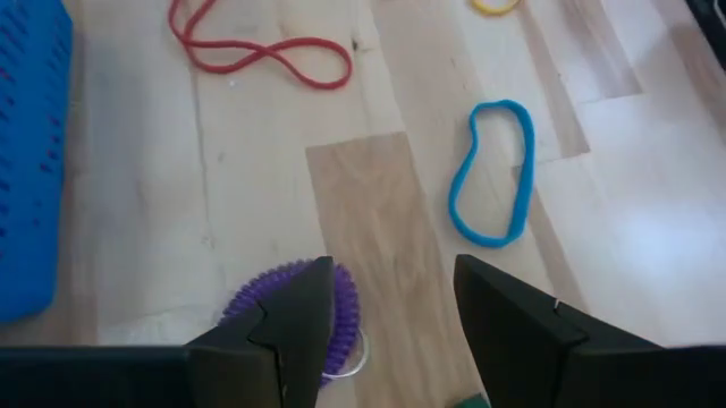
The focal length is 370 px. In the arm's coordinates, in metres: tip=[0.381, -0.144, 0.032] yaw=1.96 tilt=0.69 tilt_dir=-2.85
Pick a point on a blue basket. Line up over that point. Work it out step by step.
Blue basket: pixel (36, 26)
Spot straight below the gripper: (382, 288)
Gap right in the image ~ -0.130 m
Gap up in the image ~ 0.087 m
Image right, in the arm's axes = (cos(yaw), sin(yaw)) = (cos(1.96), sin(1.96)) = (-0.379, 0.925)
Image up, in the arm's axes = (-sin(yaw), cos(yaw)) = (-0.925, -0.379)
Move = gap right * image right + gap up * image up = -0.130 * (-0.379, 0.925) + 0.087 * (-0.925, -0.379) = (-0.031, -0.153) m
Target = tip + move = (0.381, -0.144) + (-0.031, -0.153) = (0.350, -0.297) m
Length of the move = sqrt((-0.031)**2 + (-0.153)**2) = 0.156 m
Lined up before moving (within 0.02 m)? 0.156 >= 0.02, so no
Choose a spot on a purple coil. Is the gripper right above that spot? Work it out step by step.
Purple coil: pixel (348, 319)
Spot straight below the gripper: (382, 288)
Gap right in the image ~ -0.013 m
Gap up in the image ~ -0.012 m
Image right, in the arm's axes = (cos(yaw), sin(yaw)) = (cos(1.96), sin(1.96)) = (-0.379, 0.925)
Image up, in the arm's axes = (-sin(yaw), cos(yaw)) = (-0.925, -0.379)
Move = gap right * image right + gap up * image up = -0.013 * (-0.379, 0.925) + (-0.012) * (-0.925, -0.379) = (0.016, -0.007) m
Target = tip + move = (0.381, -0.144) + (0.016, -0.007) = (0.397, -0.151) m
Length of the move = sqrt(0.016**2 + (-0.007)**2) = 0.017 m
Lined up (within 0.02 m)? 0.017 < 0.02, so yes
